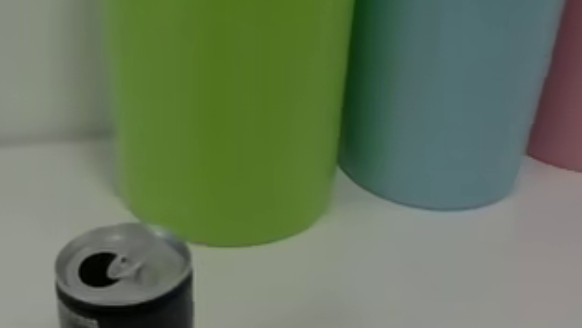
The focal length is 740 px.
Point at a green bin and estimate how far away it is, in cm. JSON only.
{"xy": [229, 6], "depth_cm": 39.8}
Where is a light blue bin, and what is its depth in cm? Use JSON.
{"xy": [459, 2], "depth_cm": 46.8}
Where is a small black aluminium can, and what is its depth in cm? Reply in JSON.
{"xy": [126, 312], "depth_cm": 27.8}
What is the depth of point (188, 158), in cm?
44.9
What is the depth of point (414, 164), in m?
0.537
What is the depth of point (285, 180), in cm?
47.4
